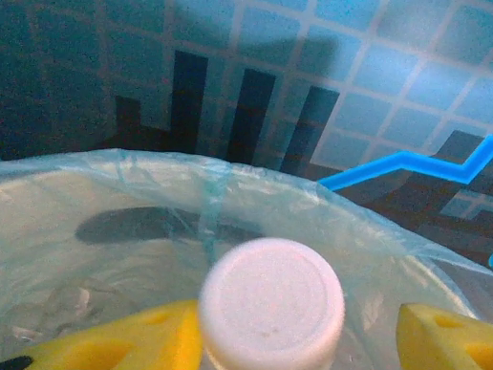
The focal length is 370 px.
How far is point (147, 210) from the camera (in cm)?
16.9
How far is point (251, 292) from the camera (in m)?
0.08
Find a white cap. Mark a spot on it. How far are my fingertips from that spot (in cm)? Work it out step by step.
Where the fingertips would meet: at (299, 321), depth ≈ 9.3 cm
White cap: at (271, 315), depth ≈ 8.0 cm
Forward = object depth - fingertip depth = 8.0 - 9.3 = -1.3 cm
Right of the fingertips ≈ -0.6 cm
Down from the fingertips ≈ -0.6 cm
Total distance = √(forward² + right² + down²) = √((-1.3)² + (-0.6)² + (-0.6)²) = 1.6 cm
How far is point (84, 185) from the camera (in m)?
0.15
